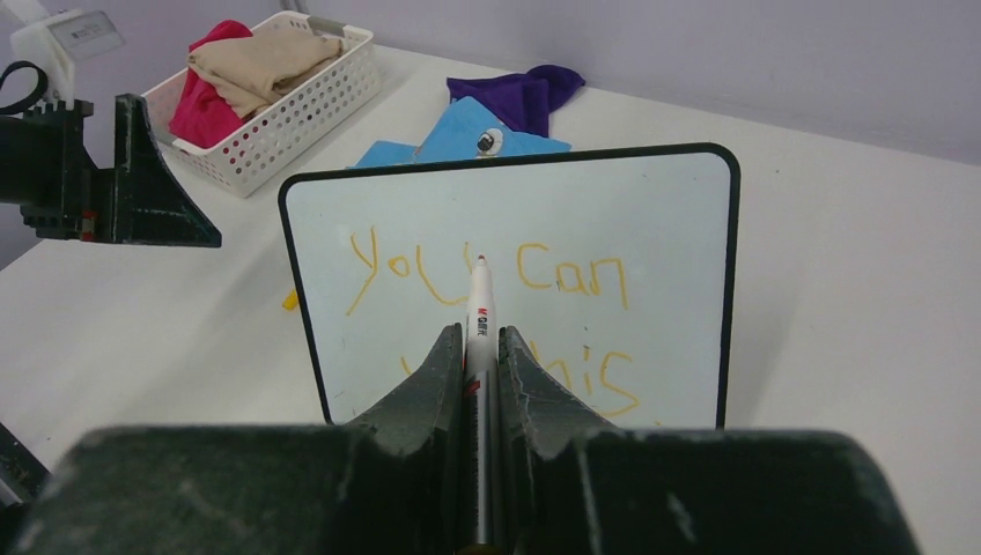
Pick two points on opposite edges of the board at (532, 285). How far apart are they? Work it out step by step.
Real size ≈ 29.6 cm
Edges: (296, 285), (731, 285)
Apparent size = 731 - 296 = 435 px
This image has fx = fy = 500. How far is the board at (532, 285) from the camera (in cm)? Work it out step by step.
Distance = focal length × real size / apparent size = 500 × 29.6 / 435 = 34.0 cm
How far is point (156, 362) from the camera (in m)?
0.498
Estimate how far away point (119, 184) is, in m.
0.330
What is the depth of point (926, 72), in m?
0.494
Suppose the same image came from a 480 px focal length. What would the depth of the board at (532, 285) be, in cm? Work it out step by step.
Distance = focal length × real size / apparent size = 480 × 29.6 / 435 = 32.7 cm
